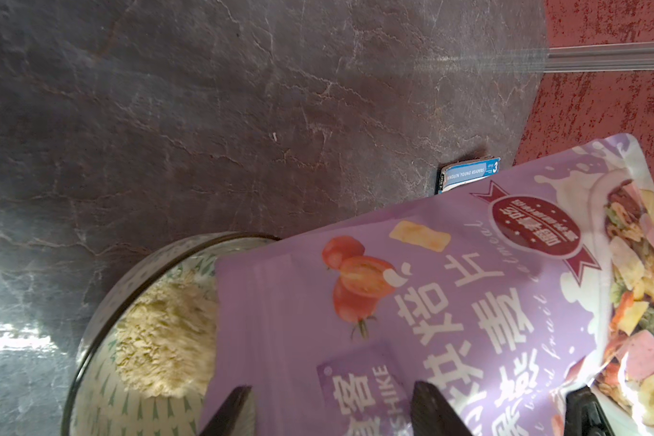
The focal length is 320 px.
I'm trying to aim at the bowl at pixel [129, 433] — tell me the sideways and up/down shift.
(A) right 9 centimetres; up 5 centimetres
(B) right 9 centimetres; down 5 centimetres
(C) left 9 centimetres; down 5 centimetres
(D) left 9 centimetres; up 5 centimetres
C
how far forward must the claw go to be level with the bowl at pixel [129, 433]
2 centimetres
